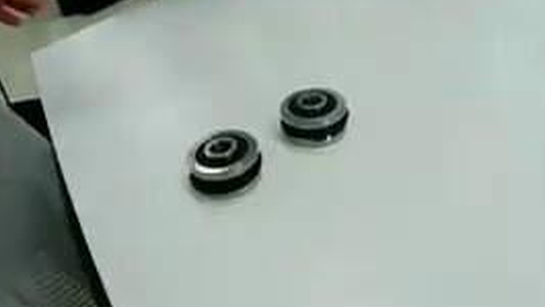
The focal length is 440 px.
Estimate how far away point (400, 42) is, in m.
0.360
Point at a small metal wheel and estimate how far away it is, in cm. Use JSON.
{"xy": [227, 157], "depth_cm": 25.1}
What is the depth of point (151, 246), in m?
0.236
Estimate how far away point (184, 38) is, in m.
0.459
